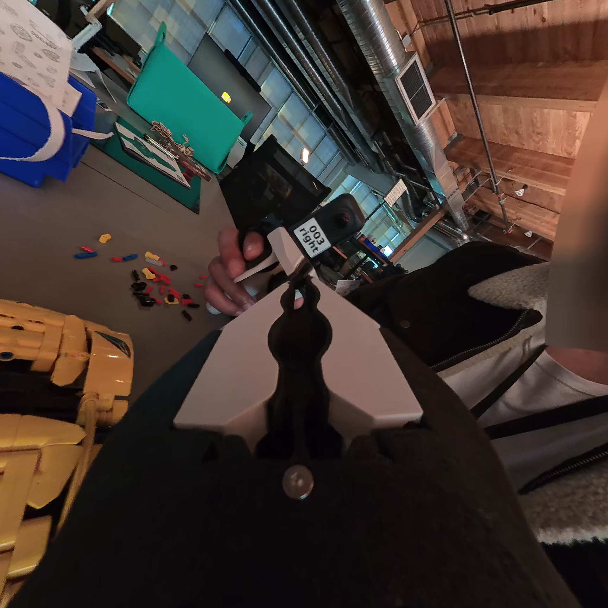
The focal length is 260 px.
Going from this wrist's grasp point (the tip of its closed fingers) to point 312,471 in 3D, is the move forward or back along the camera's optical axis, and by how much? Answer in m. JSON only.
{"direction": "back", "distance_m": 0.101}

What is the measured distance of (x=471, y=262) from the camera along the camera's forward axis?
14.72 inches

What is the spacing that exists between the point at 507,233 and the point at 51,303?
6.437m

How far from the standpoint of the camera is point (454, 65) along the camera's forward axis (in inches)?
130.84

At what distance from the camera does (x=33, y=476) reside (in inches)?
3.80

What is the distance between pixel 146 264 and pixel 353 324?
1.162 feet

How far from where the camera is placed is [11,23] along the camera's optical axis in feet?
1.027

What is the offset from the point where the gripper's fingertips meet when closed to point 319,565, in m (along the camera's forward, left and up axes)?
(-0.113, -0.002, -0.055)

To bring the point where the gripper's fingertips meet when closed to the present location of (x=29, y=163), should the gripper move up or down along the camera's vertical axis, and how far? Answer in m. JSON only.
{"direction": "up", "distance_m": 0.144}

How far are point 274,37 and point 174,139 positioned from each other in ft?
18.964

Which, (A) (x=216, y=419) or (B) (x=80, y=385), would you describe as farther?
(B) (x=80, y=385)

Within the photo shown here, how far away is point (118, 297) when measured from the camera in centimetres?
27.6

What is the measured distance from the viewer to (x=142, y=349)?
0.250 metres

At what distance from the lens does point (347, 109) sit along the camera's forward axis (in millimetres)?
4948

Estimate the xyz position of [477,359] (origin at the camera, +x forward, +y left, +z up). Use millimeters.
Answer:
(313, -213, -69)

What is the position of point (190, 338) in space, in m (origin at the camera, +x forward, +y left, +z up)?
(0.306, 0.136, -0.042)

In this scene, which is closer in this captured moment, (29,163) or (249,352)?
(249,352)

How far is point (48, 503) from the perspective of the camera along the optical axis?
0.095 metres

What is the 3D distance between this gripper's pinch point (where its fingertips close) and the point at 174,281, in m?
0.286

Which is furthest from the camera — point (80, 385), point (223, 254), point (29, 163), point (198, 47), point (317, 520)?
point (198, 47)

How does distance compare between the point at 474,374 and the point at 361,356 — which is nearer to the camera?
the point at 361,356

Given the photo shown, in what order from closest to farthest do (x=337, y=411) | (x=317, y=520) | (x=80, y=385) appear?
1. (x=317, y=520)
2. (x=337, y=411)
3. (x=80, y=385)

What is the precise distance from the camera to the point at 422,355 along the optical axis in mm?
338

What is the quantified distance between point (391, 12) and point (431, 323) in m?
4.692

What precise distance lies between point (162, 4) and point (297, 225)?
293.88 inches

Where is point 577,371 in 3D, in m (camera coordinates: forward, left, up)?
(0.281, -0.301, -0.075)

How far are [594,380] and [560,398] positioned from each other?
0.125ft
